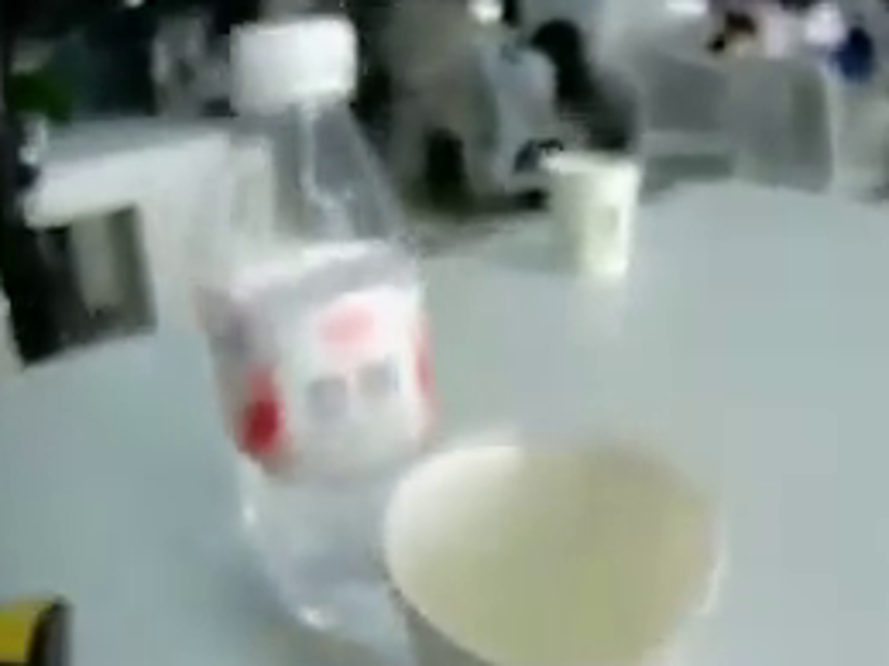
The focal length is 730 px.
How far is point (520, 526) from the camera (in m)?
0.159
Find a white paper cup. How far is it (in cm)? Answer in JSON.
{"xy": [592, 187], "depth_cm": 51.4}
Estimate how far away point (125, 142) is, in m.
1.834
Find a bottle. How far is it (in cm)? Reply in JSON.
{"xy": [307, 272], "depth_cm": 17.1}
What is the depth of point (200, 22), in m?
4.906
